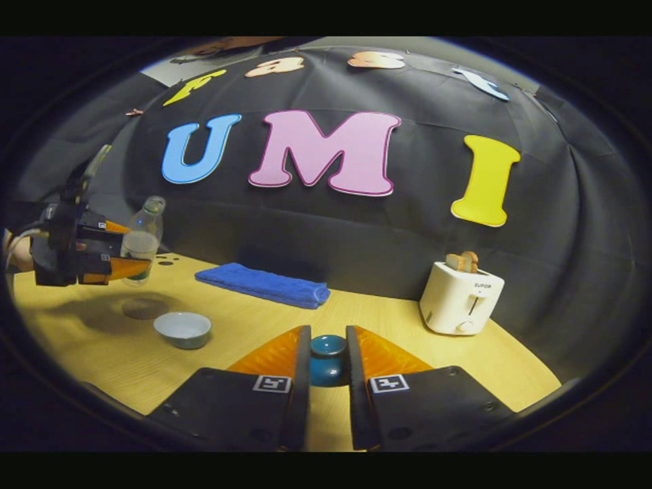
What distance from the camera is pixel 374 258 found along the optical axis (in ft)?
1.672

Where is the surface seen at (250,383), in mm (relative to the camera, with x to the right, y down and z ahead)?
(-30, 60, 57)

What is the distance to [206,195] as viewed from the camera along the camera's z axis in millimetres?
543

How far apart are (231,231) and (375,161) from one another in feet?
1.477

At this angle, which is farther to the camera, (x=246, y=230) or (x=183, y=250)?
(x=183, y=250)

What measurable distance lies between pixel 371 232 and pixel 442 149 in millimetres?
329

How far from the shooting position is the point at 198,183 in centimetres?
53.4

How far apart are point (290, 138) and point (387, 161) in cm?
25.2

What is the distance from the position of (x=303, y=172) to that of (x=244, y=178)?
0.556 ft

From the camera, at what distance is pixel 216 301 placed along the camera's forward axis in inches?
14.52

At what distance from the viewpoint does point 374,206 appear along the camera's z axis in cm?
47.5

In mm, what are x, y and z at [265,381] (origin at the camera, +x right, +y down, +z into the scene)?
(-24, 60, 60)

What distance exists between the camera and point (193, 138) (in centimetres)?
48.2

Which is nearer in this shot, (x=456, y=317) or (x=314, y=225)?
(x=456, y=317)

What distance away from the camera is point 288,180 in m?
0.490

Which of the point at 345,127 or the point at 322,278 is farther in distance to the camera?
the point at 322,278

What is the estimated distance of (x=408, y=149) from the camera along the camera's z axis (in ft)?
1.380
